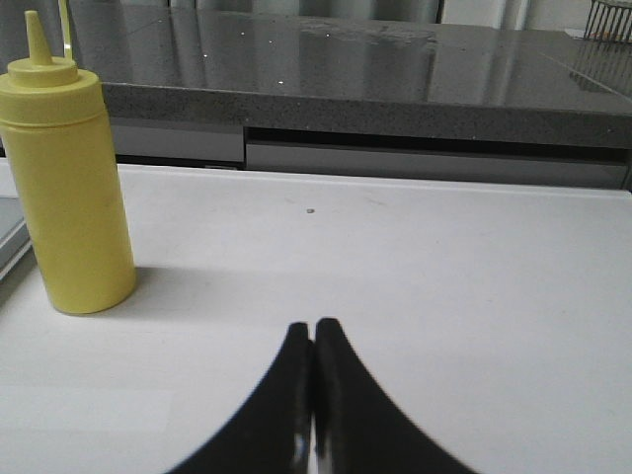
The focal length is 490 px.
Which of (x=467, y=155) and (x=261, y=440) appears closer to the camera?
(x=261, y=440)

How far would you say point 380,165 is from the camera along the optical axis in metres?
0.595

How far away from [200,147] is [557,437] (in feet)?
1.523

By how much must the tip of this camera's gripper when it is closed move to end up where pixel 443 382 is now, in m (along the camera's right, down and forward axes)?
(0.083, 0.071, 0.204)

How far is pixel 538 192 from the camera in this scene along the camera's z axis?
1.892 ft

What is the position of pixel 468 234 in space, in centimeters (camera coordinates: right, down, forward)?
(15.5, 0.9, 48.7)

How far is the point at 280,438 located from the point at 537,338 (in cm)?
34.4

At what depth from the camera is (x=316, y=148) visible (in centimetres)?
58.8

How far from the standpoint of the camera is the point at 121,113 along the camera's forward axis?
21.74 inches

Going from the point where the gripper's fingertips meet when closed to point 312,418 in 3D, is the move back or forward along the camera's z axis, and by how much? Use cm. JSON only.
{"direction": "back", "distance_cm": 2.5}

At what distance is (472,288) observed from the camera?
1.346ft

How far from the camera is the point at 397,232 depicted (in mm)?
483

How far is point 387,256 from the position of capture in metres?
0.446

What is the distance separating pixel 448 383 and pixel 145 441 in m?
0.189

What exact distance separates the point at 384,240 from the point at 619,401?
22.4 cm

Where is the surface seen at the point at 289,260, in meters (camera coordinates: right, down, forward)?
(-0.021, 0.031, 0.434)

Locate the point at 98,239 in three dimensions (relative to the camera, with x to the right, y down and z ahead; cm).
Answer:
(-14.6, 0.9, 33.3)

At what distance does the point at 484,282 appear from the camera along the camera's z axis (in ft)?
1.372

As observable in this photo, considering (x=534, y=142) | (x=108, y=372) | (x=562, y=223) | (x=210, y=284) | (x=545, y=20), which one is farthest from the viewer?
(x=545, y=20)

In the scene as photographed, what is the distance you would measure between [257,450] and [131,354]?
29.2 centimetres

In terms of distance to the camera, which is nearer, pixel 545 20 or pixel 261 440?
pixel 261 440

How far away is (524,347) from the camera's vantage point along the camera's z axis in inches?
13.91

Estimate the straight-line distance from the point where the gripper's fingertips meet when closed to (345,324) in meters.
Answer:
0.253

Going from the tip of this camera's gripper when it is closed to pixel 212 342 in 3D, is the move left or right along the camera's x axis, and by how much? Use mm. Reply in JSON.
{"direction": "left", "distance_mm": 73}

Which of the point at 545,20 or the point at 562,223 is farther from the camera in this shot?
the point at 545,20

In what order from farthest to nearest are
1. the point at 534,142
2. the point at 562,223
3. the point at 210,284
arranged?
1. the point at 534,142
2. the point at 562,223
3. the point at 210,284

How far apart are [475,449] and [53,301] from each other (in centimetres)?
29.8
